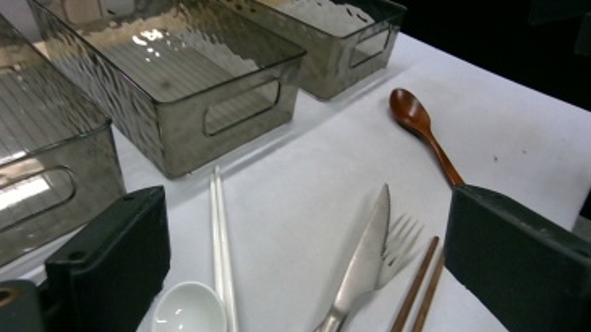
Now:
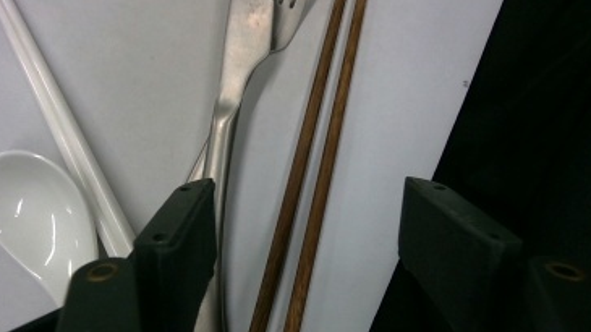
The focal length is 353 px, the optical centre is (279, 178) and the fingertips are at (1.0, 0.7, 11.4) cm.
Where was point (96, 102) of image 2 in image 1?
[247, 274]
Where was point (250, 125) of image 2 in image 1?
[345, 331]
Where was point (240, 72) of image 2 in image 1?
[351, 292]
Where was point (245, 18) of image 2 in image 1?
[362, 262]
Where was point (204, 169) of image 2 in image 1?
out of view
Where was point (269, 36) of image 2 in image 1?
[375, 277]
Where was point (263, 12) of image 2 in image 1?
[374, 262]
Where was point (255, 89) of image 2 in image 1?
[355, 308]
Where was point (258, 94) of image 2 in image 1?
[355, 312]
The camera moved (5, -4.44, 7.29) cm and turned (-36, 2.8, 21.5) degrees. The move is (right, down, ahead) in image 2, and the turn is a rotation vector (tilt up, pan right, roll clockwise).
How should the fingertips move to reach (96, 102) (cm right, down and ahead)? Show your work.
Match in image 1: (247, 274)
Lens distortion: small
With the camera's turn undone = (247, 274) rotated by (36, -2.8, -21.5) degrees = (224, 58)
Parallax in x = 224 - 96 = 128 px
Pixels from centre = 224 - 279 = -55 px
Depth = (focal length · move right - pixels from centre · move ahead) / parallax = (353 · 5 - (-55) · 7.29) / 128 = (1765 - (-400.95)) / 128 = 2165.95 / 128 = 16.9 cm
Right of the camera ≈ -8.9 cm
Down from the camera ≈ -3.7 cm
Offset = (right, down, depth) - fingertips = (-8.9, -3.7, 16.9) - (1.0, 0.7, 11.4) = (-9.9, -4.4, 5.5) cm
Between the fingers? no
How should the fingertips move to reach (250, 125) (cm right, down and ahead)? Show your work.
Match in image 1: (345, 331)
Lens distortion: small
With the camera's turn undone = (345, 331) rotated by (36, -2.8, -21.5) degrees = (332, 74)
Parallax in x = 332 - 250 = 82 px
Pixels from centre = 332 - 279 = 53 px
Depth = (focal length · move right - pixels from centre · move ahead) / parallax = (353 · 5 - 53 · 7.29) / 82 = (1765 - 386.37) / 82 = 1378.63 / 82 = 16.8 cm
Right of the camera = (x - centre x) · depth / focal length = (250 - 279) · 16.8 / 353 = -1.4 cm
Down from the camera = (y - centre y) · depth / focal length = (125 - 178) · 16.8 / 353 = -2.5 cm
Offset = (right, down, depth) - fingertips = (-1.4, -2.5, 16.8) - (1.0, 0.7, 11.4) = (-2.4, -3.2, 5.4) cm
Between the fingers? no
